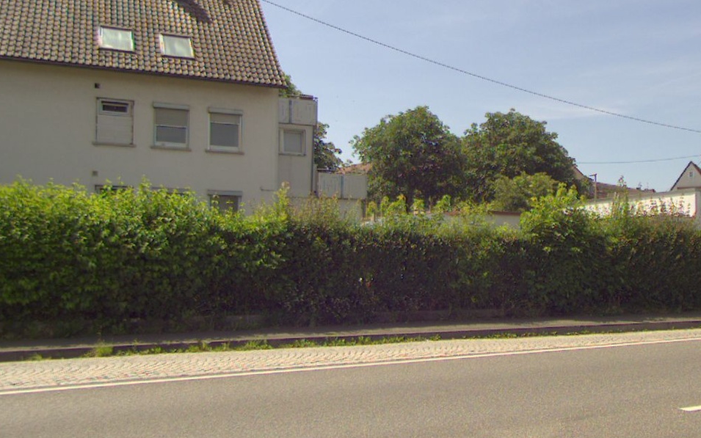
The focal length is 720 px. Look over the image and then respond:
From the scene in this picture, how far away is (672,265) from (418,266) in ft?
19.8

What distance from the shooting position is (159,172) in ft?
84.6

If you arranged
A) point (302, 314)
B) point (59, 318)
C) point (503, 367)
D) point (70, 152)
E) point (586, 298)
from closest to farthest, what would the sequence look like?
1. point (503, 367)
2. point (59, 318)
3. point (302, 314)
4. point (586, 298)
5. point (70, 152)

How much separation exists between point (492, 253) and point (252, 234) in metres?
5.01

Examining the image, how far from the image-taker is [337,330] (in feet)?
40.1

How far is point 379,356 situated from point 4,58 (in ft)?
65.2

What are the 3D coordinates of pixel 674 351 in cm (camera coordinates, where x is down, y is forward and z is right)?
(182, 1000, 465)

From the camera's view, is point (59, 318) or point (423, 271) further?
point (423, 271)

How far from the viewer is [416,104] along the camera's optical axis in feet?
171

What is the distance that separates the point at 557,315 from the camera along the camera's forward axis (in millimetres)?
14032

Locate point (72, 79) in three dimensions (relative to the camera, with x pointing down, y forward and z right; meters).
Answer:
(-4.44, 25.00, -9.18)

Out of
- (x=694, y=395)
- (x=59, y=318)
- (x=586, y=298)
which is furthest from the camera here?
(x=586, y=298)

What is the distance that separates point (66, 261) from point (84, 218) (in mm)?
737

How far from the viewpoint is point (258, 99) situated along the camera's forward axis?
88.9 ft

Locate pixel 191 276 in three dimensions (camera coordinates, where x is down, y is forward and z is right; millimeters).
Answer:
(951, 12687, -2726)

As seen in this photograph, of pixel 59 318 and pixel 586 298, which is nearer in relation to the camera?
pixel 59 318

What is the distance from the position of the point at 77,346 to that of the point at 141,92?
16.3m

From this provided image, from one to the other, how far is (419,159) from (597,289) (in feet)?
117

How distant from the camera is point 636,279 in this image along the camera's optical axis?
610 inches

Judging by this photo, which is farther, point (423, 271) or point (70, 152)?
point (70, 152)

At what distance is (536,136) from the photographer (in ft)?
179

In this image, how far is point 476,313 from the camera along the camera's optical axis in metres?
14.4

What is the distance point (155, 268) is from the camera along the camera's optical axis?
12.5 meters
